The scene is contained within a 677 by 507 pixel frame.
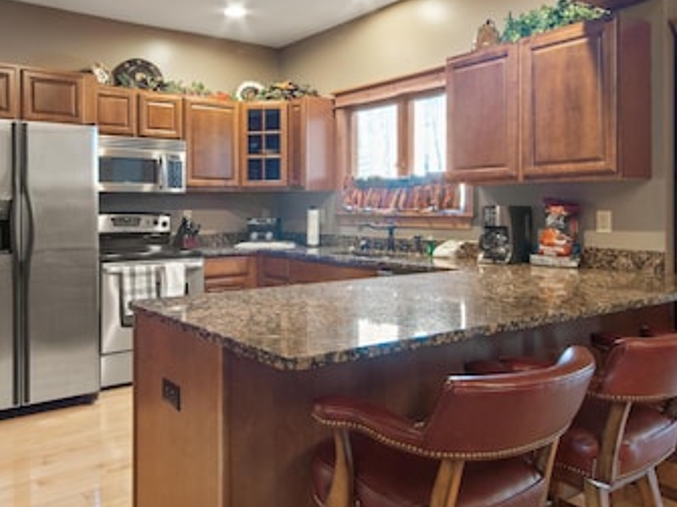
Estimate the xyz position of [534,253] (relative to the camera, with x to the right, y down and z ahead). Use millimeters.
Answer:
(1100, -16, 3629)

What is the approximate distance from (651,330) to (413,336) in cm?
151

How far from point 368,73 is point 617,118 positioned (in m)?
2.32

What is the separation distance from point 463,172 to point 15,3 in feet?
11.6

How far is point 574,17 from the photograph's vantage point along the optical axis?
10.9 feet

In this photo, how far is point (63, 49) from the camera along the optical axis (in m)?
4.48

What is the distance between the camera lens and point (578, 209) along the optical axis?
11.4ft

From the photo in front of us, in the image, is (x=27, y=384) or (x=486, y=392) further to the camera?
(x=27, y=384)

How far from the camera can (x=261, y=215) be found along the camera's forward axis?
5.70m

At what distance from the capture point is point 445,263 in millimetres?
3773

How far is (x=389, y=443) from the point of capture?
1374 millimetres

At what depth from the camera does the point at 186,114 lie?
15.6 ft

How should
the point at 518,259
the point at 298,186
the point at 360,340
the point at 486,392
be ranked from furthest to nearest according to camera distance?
the point at 298,186 > the point at 518,259 > the point at 360,340 > the point at 486,392

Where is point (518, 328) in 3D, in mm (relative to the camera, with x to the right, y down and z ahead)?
(496, 202, 1806)

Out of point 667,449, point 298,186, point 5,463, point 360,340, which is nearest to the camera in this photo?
point 360,340

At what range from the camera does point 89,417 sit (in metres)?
3.69

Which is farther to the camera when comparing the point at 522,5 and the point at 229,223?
the point at 229,223

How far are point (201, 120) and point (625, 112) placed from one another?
123 inches

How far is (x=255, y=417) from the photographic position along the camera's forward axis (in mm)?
1652

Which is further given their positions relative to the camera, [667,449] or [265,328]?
[667,449]

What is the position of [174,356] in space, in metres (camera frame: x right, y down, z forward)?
(-0.49, 0.30, 1.78)

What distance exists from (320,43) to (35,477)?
4066 mm

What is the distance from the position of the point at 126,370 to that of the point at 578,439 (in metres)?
3.22
